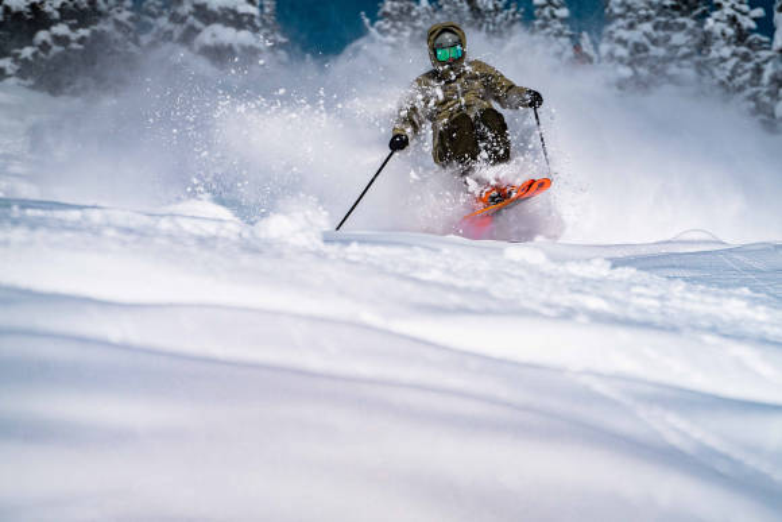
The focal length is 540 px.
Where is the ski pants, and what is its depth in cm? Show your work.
Pixel: (473, 139)
Opposite edges: (436, 146), (507, 134)
Apparent span = √((507 - 436)² + (146 - 134)²) = 72 px
Real span ≈ 48.6 cm
Distance = focal length × real span / apparent span = 540 × 48.6 / 72 = 364.5 cm
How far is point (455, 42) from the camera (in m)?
3.884
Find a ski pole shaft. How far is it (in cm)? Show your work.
Pixel: (366, 190)
Opposite edges: (337, 229), (394, 151)
Apparent span = √((394 - 337)² + (229 - 151)²) = 97 px
Real span ≈ 58.3 cm
Distance = focal length × real span / apparent span = 540 × 58.3 / 97 = 324.6 cm
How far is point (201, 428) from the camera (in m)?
1.133
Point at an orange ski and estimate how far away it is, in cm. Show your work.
Pixel: (491, 208)
Opposite edges: (459, 232), (548, 178)
Apparent span = √((548 - 459)² + (232 - 178)²) = 104 px
Real span ≈ 69.7 cm
Distance = focal length × real span / apparent span = 540 × 69.7 / 104 = 361.9 cm
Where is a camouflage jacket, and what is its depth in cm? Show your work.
Pixel: (453, 91)
Opposite edges: (398, 112), (502, 74)
Apparent span = √((502 - 398)² + (112 - 74)²) = 111 px
Real span ≈ 80.7 cm
Distance = focal length × real span / apparent span = 540 × 80.7 / 111 = 392.6 cm
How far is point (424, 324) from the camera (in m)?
1.456
